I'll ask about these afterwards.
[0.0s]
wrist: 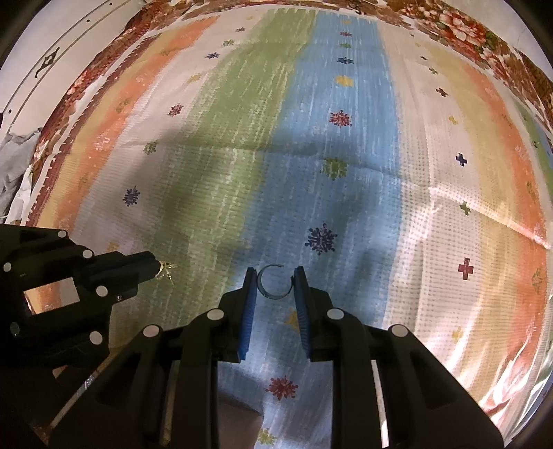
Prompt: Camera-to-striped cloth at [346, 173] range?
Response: 163 millimeters.

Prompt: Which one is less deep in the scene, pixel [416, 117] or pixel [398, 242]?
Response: Pixel [398, 242].

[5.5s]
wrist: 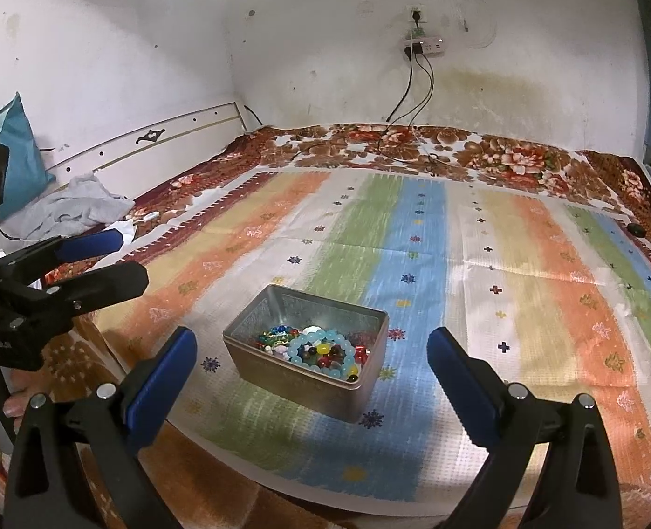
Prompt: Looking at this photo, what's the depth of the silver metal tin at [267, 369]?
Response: 251 millimeters.

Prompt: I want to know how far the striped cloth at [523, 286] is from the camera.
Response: 378 millimeters.

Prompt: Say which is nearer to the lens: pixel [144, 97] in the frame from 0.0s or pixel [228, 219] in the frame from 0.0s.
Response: Pixel [228, 219] in the frame from 0.0s.

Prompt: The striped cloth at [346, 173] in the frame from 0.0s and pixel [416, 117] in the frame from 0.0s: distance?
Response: 121 millimeters.

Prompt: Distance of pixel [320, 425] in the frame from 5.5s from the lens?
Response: 244 millimeters.

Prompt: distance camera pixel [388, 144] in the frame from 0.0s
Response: 166 millimeters.

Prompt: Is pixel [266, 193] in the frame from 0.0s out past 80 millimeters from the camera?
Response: Yep.

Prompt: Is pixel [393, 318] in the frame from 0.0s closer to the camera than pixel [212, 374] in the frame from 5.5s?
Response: Yep.

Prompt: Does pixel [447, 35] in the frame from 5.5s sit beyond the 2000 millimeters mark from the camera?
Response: Nope.

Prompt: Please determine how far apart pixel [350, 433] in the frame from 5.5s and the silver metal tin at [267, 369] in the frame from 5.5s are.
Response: 99 millimeters.

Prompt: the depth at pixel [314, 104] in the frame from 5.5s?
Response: 1238 millimeters.

